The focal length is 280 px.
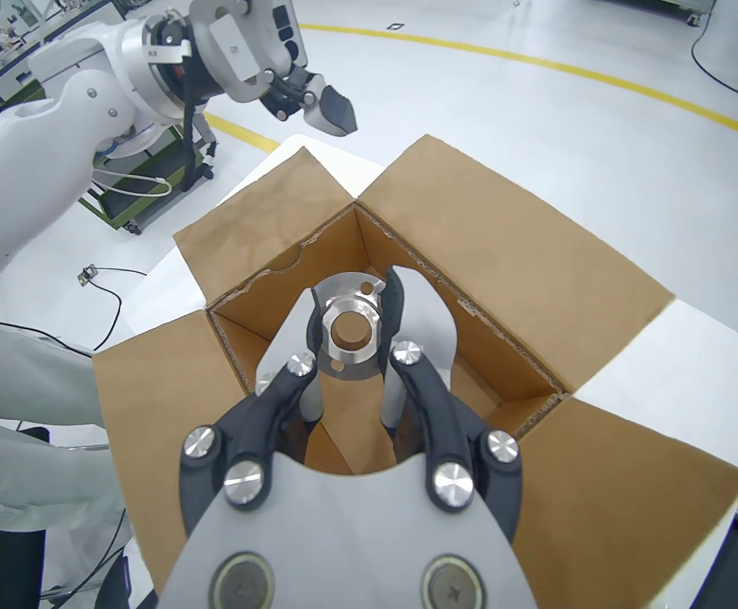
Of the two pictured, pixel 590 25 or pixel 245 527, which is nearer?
pixel 245 527

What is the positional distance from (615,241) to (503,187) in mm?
1168

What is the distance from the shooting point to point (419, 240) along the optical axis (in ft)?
0.98

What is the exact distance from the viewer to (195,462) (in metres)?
0.07

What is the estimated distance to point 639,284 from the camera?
22.5cm

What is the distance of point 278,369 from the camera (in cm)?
9.1

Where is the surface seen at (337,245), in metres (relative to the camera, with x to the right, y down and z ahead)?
(-0.032, -0.070, 0.390)

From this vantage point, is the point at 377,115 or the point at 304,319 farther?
the point at 377,115

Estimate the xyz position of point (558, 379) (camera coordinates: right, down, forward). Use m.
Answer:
(0.169, 0.071, 0.224)

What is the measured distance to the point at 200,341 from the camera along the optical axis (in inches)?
12.01

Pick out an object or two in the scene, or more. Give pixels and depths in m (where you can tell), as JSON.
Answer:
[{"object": "metal ring", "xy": [344, 288]}, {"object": "open box", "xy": [490, 241], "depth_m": 0.275}]

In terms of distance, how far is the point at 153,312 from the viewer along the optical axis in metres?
0.55

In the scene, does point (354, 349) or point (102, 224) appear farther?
point (102, 224)

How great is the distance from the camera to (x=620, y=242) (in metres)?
1.03

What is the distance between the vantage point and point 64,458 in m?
0.51

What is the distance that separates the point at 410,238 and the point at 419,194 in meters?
0.06

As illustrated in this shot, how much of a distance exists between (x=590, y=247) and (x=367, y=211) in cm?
23.4

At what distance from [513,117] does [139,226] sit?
7.447 ft
